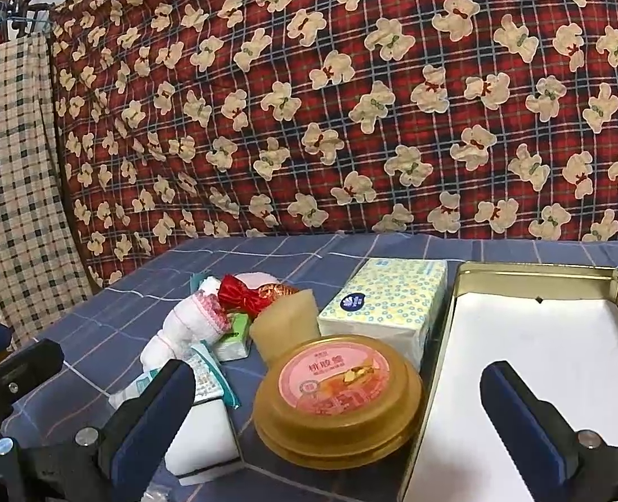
Input: Please tell me the depth of the spot at pixel (517,420) as seen from the camera. Tell me briefly.
Output: Estimated at 7.3 cm.
Input: Measure how far the round gold-lidded container at (339,399) and the spot at pixel (139,409) are from each other. Tell me briefly. Answer 'null' if you can't see it.
Output: Somewhere around 14.5 cm.
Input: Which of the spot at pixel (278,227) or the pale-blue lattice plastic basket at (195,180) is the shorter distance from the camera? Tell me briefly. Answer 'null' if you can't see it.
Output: null
Input: Find which of the gold metal tin at (547,382) and the spot at pixel (262,118) lies farther from the camera. Tell me briefly. Answer 'null' if you can't see it.
Output: The spot at pixel (262,118) is deeper.
